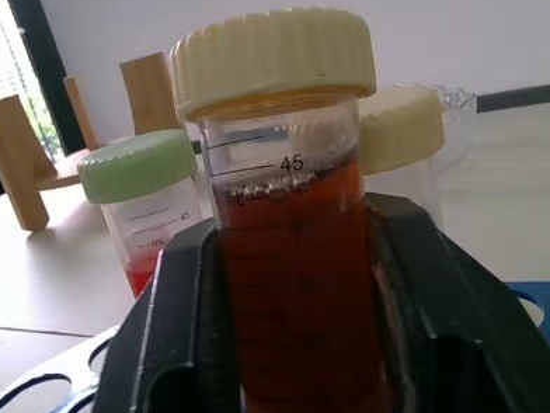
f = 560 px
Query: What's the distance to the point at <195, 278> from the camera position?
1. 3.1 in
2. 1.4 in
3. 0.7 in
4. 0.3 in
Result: 1
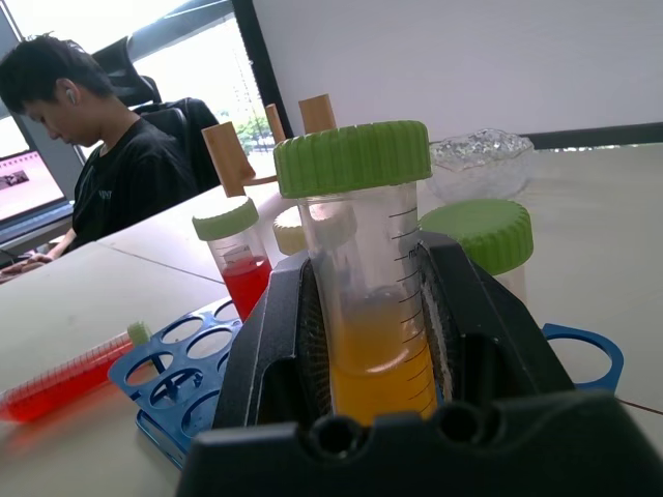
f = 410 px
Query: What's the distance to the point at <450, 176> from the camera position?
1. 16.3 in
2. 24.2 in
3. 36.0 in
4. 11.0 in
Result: 1
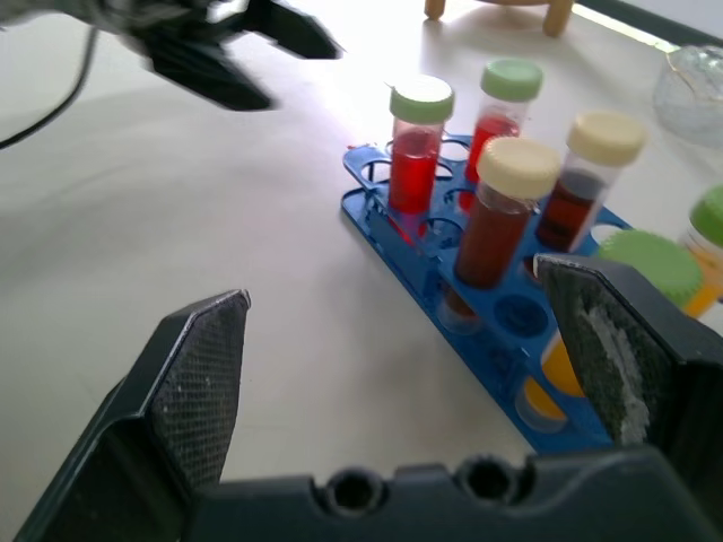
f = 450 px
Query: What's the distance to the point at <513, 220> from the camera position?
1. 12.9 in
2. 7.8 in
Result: 2
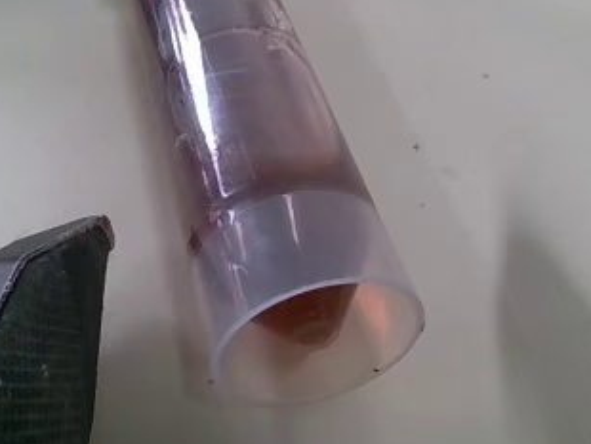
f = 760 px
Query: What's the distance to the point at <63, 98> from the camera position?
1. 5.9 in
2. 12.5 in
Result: 1
